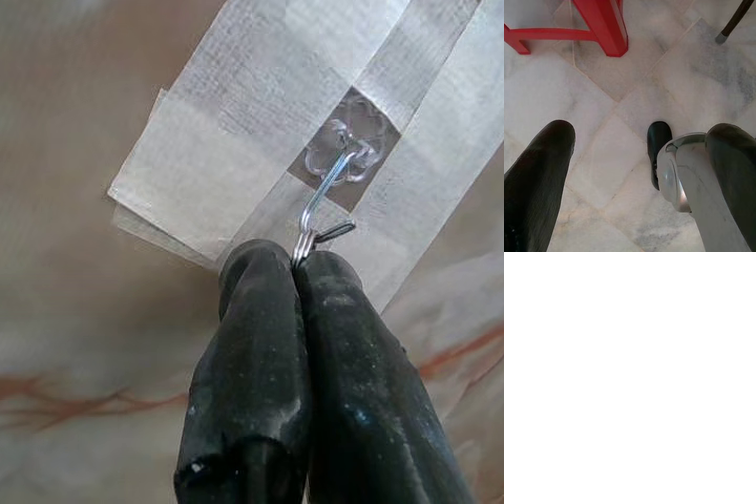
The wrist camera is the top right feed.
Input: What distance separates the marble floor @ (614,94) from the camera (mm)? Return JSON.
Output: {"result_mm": 617}
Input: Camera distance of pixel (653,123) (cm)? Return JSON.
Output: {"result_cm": 60}
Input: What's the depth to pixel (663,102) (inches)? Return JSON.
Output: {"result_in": 24}
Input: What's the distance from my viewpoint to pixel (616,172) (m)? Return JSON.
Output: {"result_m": 0.62}
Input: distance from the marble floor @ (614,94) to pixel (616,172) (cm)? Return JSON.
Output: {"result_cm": 23}
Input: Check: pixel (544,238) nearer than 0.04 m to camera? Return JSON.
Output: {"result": false}
